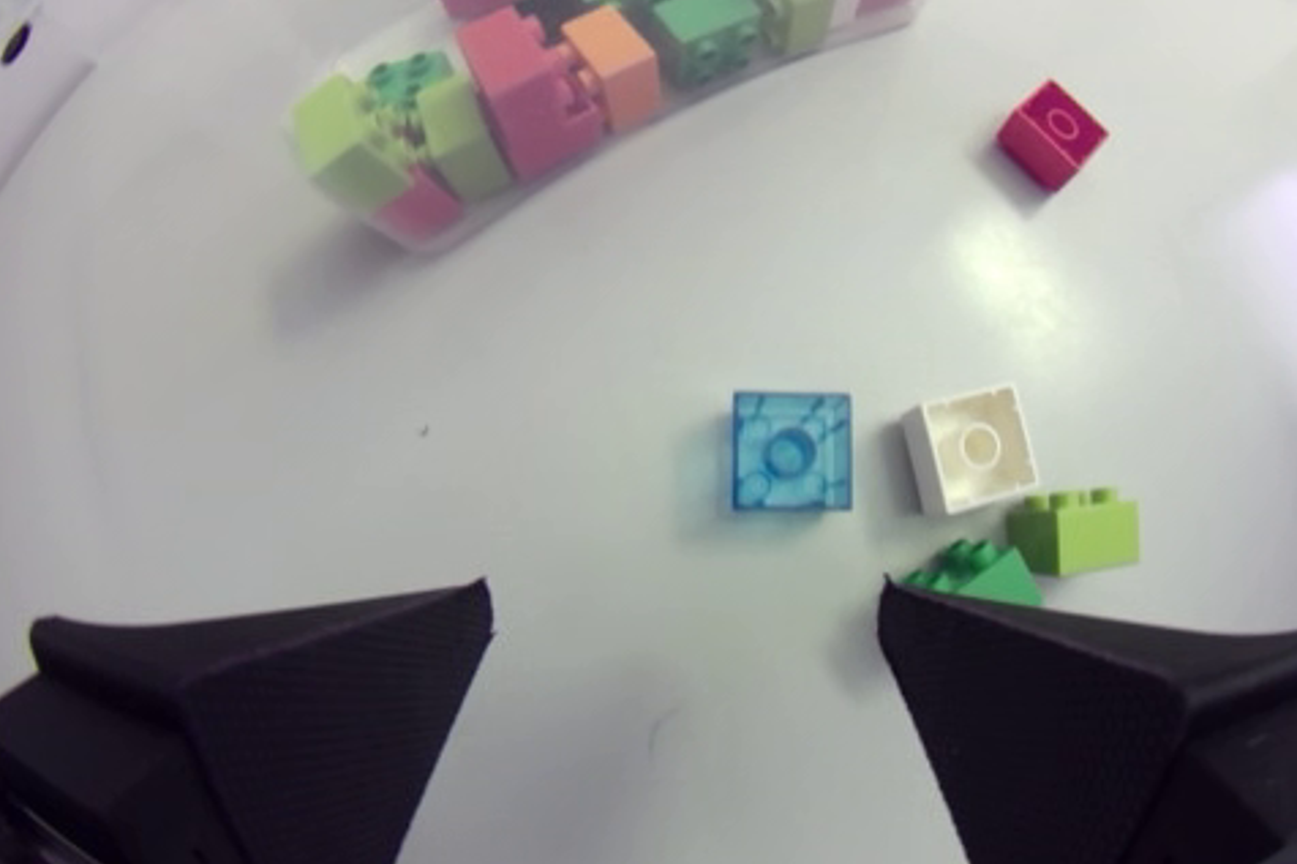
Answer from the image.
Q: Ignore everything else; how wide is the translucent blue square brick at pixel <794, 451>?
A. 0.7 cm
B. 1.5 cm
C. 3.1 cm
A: C
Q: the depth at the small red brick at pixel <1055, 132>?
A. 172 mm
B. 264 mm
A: A
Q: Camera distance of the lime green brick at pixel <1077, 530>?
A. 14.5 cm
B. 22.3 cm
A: A
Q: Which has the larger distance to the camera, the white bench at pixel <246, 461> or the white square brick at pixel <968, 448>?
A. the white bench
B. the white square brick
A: A
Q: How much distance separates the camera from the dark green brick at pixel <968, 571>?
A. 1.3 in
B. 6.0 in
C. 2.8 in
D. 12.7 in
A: B
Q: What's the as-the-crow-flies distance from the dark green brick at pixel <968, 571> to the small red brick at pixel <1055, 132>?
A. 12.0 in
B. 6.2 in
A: B
